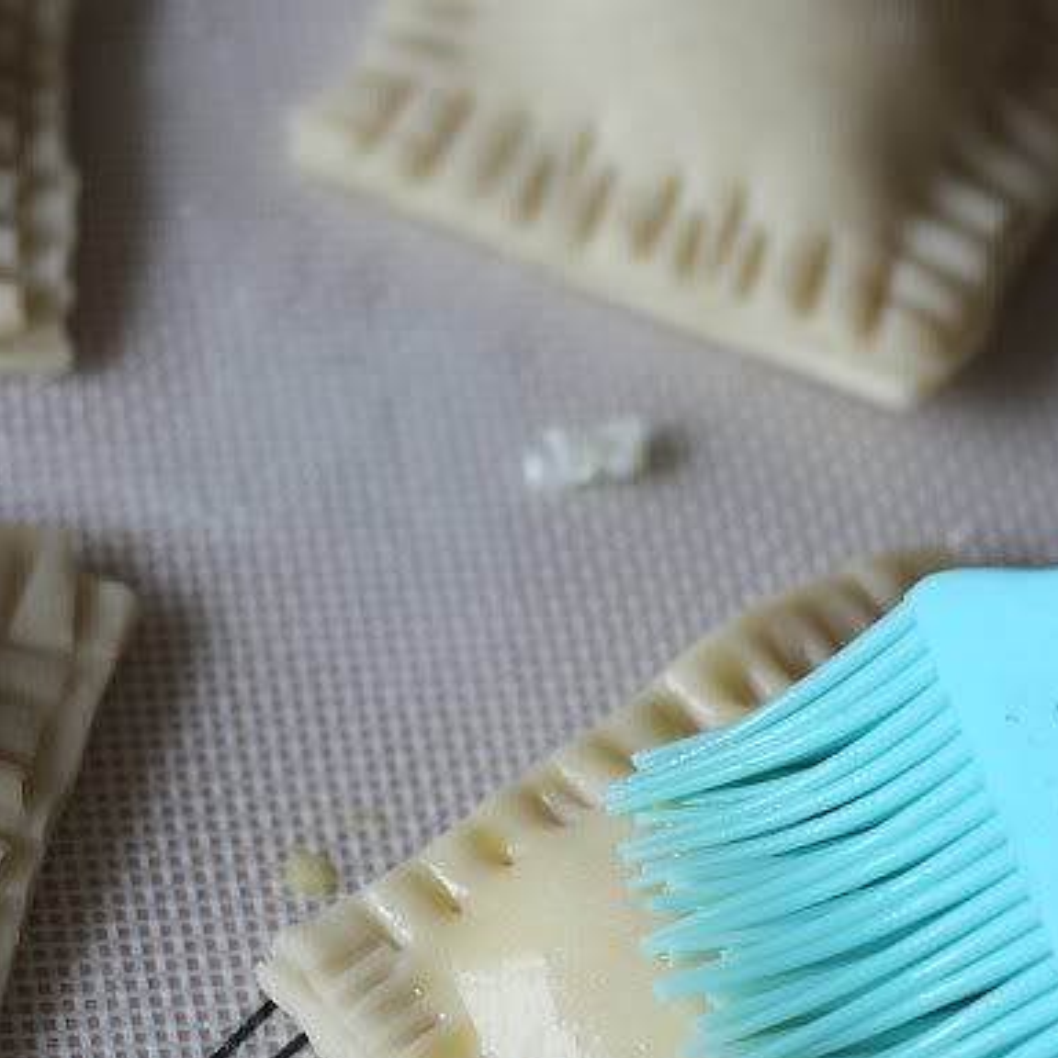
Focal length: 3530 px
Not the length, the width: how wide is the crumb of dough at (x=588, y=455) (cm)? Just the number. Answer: 0.4
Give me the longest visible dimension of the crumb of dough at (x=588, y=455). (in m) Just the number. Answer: 0.010
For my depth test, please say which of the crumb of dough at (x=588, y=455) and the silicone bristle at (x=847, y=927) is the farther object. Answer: crumb of dough
